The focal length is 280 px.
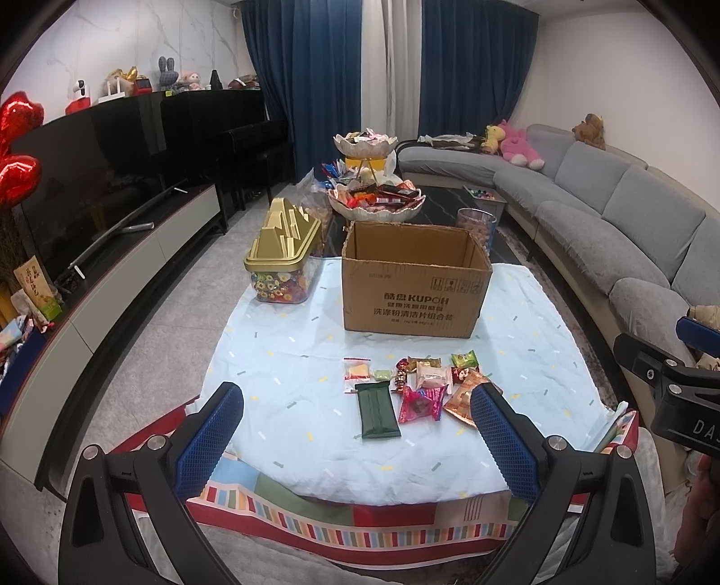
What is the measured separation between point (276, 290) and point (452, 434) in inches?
16.54

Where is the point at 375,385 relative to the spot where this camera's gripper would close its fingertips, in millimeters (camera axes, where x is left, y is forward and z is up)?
(-28, 274, -85)

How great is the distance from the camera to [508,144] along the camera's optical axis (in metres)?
1.97

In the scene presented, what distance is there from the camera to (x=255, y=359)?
0.45 meters

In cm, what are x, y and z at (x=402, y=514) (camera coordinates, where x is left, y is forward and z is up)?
(-7.3, 34.0, -32.7)

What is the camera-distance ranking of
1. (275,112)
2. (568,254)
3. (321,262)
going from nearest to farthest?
1. (321,262)
2. (568,254)
3. (275,112)

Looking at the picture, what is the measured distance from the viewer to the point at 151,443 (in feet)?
0.20

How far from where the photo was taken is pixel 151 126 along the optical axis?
1130mm

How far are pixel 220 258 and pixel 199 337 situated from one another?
68.9 centimetres

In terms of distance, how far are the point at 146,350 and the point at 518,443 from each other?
1.38 metres

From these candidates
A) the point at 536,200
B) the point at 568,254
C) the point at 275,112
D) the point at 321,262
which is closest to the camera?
the point at 321,262

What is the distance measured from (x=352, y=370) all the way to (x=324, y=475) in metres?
0.17

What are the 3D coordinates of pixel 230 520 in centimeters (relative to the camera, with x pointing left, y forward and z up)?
(14.0, 21.5, -23.8)

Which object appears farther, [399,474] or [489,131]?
[489,131]

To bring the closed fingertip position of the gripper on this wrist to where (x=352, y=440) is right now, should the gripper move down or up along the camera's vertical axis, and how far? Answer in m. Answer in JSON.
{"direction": "down", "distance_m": 0.148}

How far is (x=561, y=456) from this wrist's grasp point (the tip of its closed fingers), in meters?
0.10

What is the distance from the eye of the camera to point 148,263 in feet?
3.48

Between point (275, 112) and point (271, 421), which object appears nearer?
point (271, 421)

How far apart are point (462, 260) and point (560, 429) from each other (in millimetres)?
376

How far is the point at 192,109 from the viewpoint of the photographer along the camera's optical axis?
1247 millimetres

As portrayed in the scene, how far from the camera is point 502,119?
2.08 m

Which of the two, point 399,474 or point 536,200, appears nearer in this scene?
point 399,474

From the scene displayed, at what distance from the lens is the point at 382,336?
0.49 metres

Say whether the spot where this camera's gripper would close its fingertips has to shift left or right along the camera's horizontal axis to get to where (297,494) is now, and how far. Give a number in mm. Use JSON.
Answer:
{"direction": "left", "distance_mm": 78}

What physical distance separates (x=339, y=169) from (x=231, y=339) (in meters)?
0.90

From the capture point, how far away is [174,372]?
3.008 ft

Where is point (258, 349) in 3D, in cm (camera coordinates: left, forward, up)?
(17.6, 47.2, -7.8)
